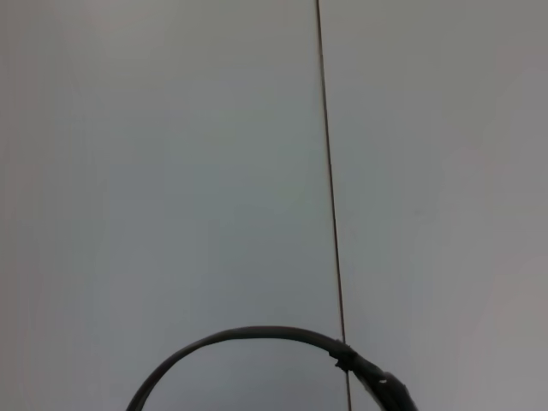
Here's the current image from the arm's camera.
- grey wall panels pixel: (x=170, y=170)
